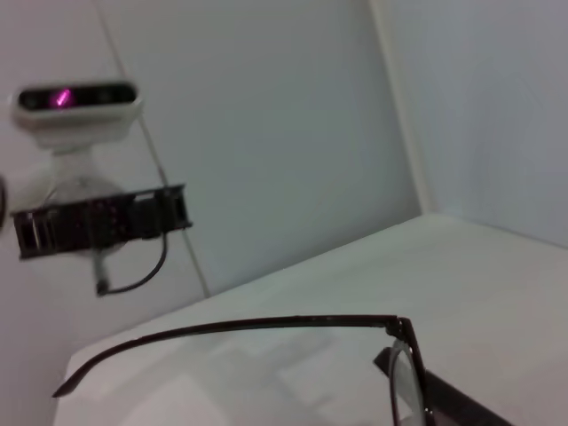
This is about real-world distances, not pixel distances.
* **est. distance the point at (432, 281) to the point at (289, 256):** 25.5cm
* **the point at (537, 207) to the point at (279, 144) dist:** 36.7cm
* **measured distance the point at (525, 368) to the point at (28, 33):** 66.8cm
